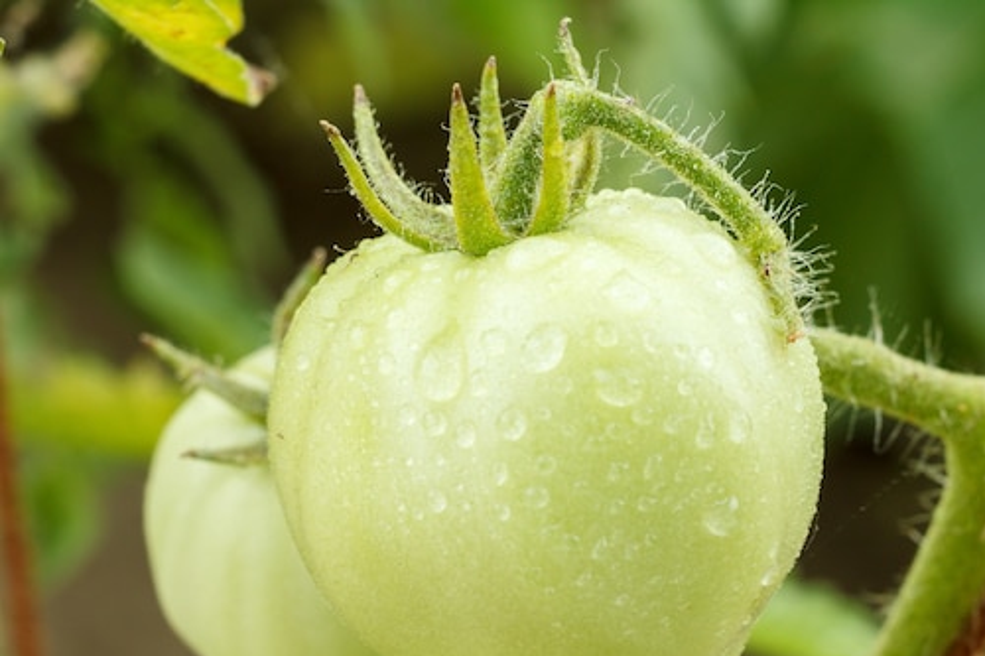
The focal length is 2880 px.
1. Need to know how much deeper the small green tomato at (247, 570) is than the surface at (558, 357).
8.2 centimetres
2. The green tomato at (550, 459) is how far from the camera?
29.7 centimetres
3. Give me the range from the camera to the fuzzy green stem at (698, 180).
31.0 centimetres
4. What is the depth value of the green sepal at (469, 186)?
30.5 centimetres
5. The surface at (408, 471) — depth?
29.9 centimetres
6. How far is the green tomato at (550, 459) to the fuzzy green stem at (698, 180)?
3.6 centimetres
7. Give me the depth of the surface at (725, 558).
30.2 centimetres
